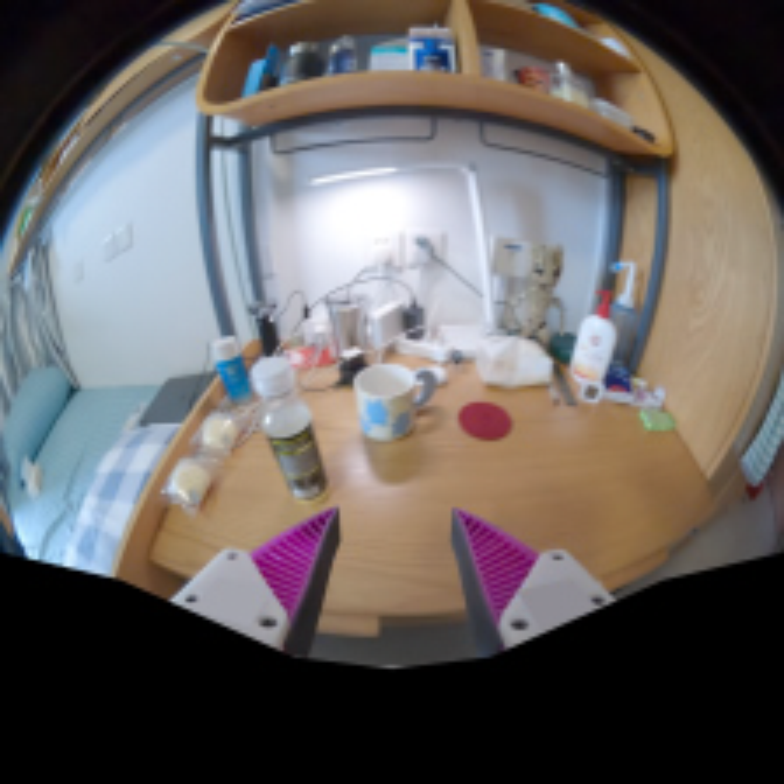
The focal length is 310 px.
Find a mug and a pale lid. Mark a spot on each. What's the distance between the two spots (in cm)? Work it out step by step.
Mug: at (390, 404), depth: about 40.1 cm
Pale lid: at (274, 376), depth: about 24.5 cm
Gap across the image: about 10.0 cm
Depth gap = 40.1 - 24.5 = 15.6 cm
Total distance = sqrt(gap across the image^2 + depth gap^2) = sqrt(10.0^2 + 15.6^2) = 18.5 cm
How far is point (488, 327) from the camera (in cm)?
65.2
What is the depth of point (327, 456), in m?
0.42
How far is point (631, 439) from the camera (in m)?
0.41
